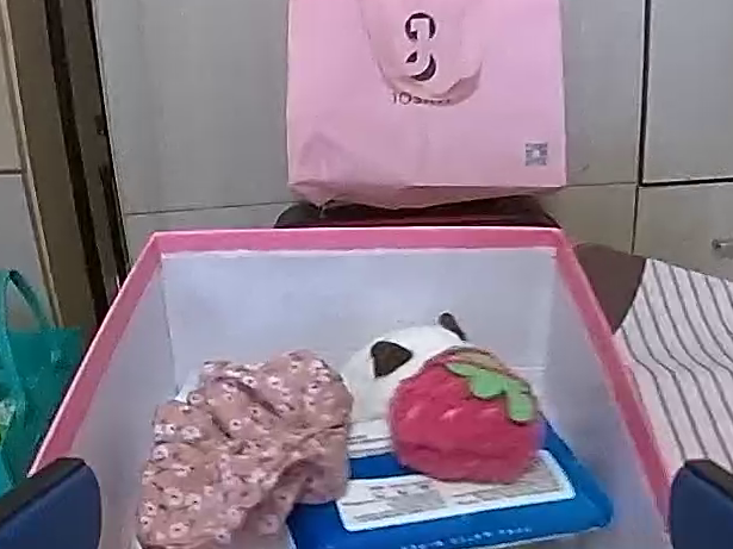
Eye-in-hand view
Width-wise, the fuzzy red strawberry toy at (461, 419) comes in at 5.8cm.
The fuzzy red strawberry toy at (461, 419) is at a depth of 33.0cm.
